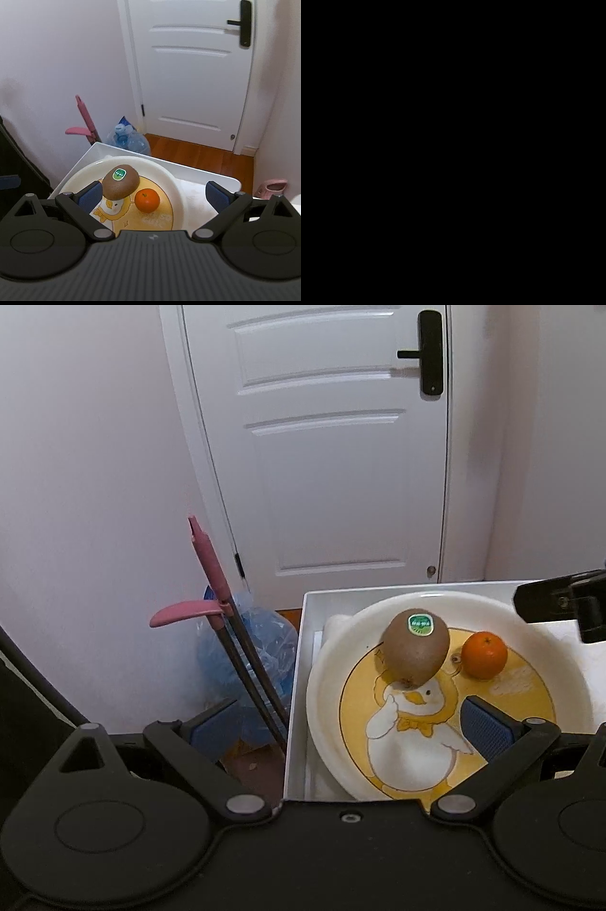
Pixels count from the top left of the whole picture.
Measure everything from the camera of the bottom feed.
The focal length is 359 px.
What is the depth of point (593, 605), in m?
0.11
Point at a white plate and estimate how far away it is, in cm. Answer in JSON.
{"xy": [330, 671], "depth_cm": 25.7}
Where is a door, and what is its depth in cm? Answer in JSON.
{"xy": [327, 432], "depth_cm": 100.0}
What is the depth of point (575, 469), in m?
0.65
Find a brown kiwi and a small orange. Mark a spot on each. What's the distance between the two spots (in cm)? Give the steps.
Brown kiwi: pixel (416, 647), depth: about 25.5 cm
Small orange: pixel (484, 653), depth: about 25.6 cm
Offset in the image plane: about 5.3 cm
Depth offset = 25.6 - 25.5 = 0.1 cm
Distance = sqrt(offset in the image plane^2 + depth offset^2) = sqrt(5.3^2 + 0.1^2) = 5.3 cm
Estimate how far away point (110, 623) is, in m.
0.63
